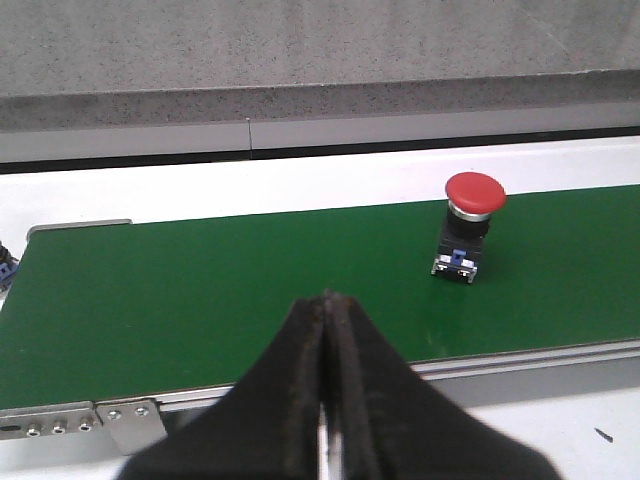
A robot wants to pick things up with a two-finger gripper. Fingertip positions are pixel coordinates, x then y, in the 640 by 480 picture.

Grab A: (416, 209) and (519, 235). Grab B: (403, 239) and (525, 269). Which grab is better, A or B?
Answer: A

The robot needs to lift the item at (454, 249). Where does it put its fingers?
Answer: [[423, 211], [511, 234]]

